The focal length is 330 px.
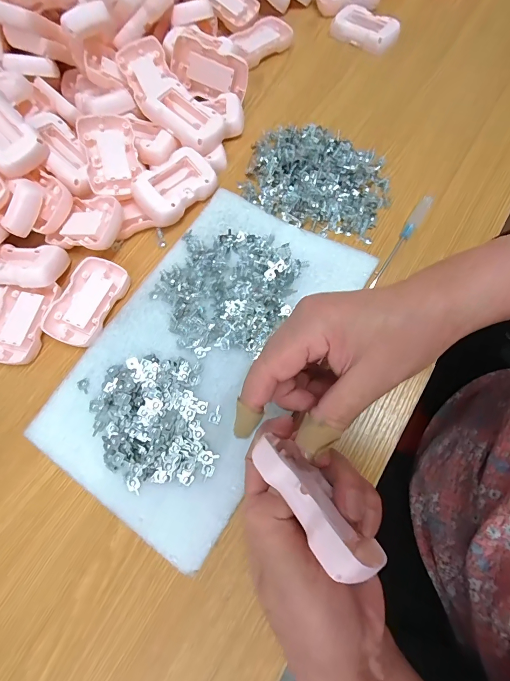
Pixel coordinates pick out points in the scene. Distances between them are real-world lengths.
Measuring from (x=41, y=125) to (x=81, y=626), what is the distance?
459 mm

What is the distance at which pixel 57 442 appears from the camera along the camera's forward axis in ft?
0.91

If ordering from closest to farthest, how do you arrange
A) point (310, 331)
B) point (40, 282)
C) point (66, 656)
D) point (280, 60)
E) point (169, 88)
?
1. point (310, 331)
2. point (66, 656)
3. point (40, 282)
4. point (169, 88)
5. point (280, 60)

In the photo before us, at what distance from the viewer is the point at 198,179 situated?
351 millimetres

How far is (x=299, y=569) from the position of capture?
0.551 ft

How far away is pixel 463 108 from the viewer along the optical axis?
473 mm

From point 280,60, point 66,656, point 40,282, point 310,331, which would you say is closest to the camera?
point 310,331

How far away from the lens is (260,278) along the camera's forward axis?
0.31m

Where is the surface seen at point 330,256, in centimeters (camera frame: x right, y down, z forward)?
(7.5, -8.3, 32.5)

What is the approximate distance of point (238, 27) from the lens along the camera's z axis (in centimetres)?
46.3

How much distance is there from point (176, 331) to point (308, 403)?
0.483 feet

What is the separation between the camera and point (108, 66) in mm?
395

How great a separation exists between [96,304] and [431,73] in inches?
21.56

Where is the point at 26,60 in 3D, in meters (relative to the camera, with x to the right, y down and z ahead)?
(-0.265, -0.325, 0.383)

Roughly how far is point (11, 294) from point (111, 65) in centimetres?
30.1

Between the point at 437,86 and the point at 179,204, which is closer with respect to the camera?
the point at 179,204

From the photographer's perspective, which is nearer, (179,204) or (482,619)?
(482,619)

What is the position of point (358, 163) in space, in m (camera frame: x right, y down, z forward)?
(0.110, -0.188, 0.352)

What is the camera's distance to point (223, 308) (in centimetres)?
30.2

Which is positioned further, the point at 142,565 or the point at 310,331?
the point at 142,565

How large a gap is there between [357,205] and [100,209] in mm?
266

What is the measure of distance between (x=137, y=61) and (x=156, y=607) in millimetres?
546

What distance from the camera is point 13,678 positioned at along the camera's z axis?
0.23 meters
